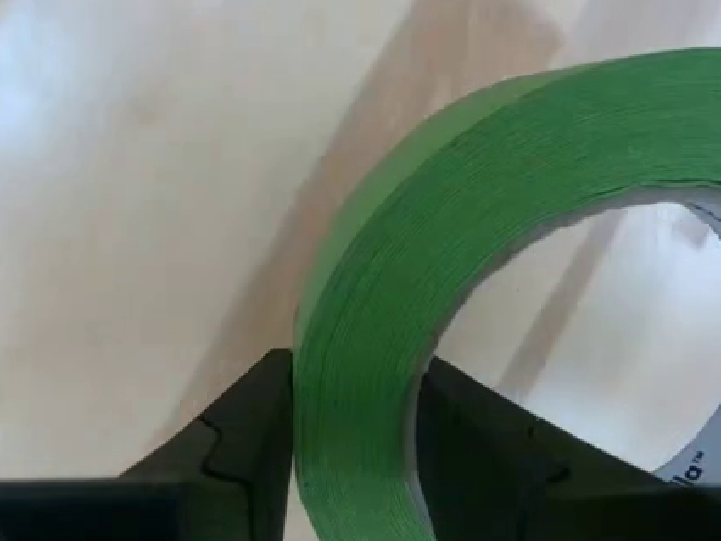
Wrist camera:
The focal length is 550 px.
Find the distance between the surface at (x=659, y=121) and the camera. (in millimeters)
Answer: 87 mm
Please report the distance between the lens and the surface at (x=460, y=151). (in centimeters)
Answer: 8.4 cm
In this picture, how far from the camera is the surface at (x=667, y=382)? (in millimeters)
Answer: 217 mm
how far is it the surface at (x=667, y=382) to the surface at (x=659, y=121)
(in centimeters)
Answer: 16.1 cm
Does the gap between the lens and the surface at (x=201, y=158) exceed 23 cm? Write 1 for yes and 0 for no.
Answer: 0
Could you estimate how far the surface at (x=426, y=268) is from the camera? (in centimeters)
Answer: 8.8 cm
